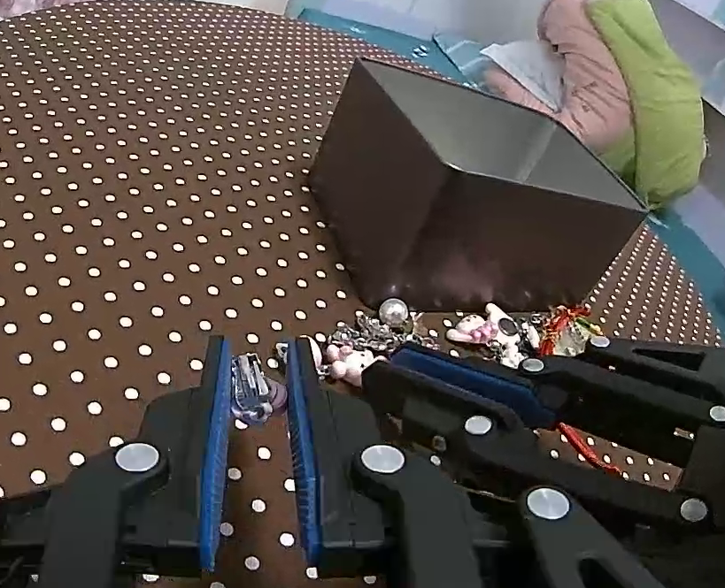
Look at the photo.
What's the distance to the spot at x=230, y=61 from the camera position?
34.4 cm.
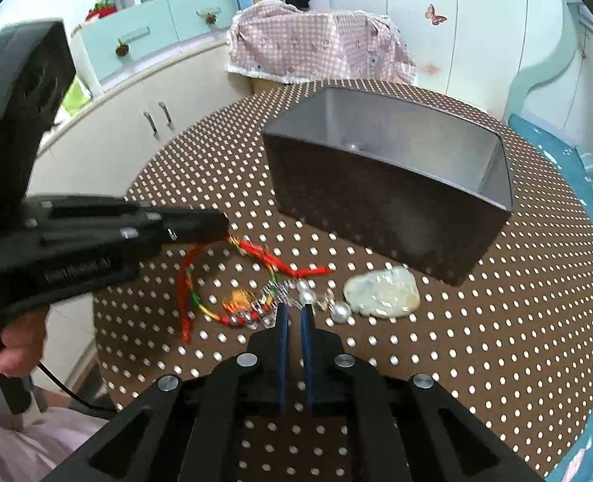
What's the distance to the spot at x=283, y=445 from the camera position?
9.3 cm.
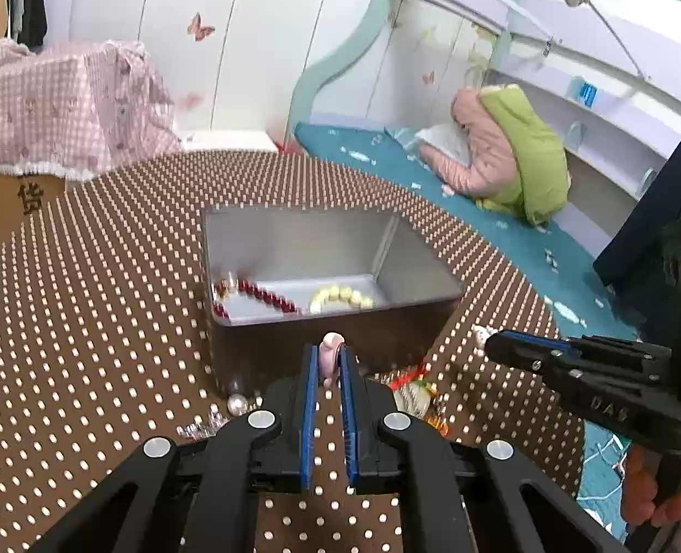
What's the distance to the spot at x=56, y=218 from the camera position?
24.1 cm.
